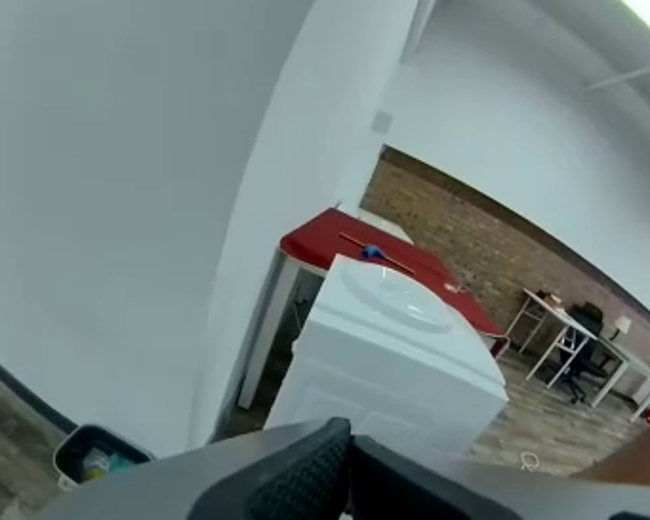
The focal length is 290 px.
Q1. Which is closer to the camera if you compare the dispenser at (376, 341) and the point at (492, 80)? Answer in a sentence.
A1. Of the dispenser at (376, 341) and the point at (492, 80), the lower depth value goes to the dispenser at (376, 341).

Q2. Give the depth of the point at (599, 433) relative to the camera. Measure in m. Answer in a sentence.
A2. The camera sees the point at (599, 433) at a depth of 1.798 meters.

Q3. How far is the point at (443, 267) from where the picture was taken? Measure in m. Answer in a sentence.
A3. The point at (443, 267) lies at roughly 1.425 meters from the camera.

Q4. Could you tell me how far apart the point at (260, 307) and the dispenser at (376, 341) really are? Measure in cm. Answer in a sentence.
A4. Measured point to point, the point at (260, 307) and the dispenser at (376, 341) are 70.0 centimeters apart.

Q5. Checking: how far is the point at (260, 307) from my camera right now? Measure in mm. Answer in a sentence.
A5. The camera sees the point at (260, 307) at a depth of 939 millimeters.

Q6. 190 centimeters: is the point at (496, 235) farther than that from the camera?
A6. Yes.

